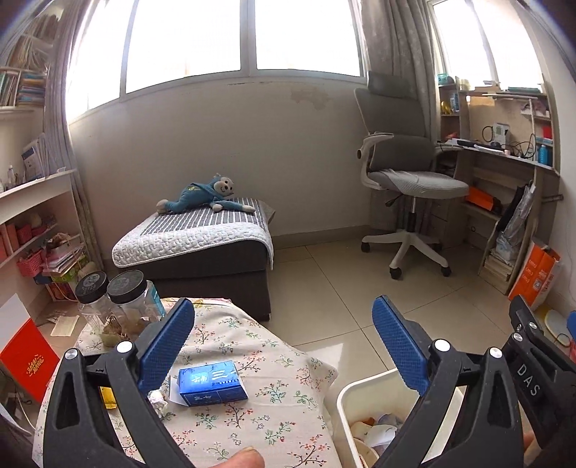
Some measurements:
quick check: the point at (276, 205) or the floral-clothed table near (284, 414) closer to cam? floral-clothed table near (284, 414)
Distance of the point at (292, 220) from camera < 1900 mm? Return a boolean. True
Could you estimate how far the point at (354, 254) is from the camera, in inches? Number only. 49.6
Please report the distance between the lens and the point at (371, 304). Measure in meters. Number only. 0.861
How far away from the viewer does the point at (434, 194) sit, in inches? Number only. 30.6
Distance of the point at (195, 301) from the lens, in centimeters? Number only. 52.2
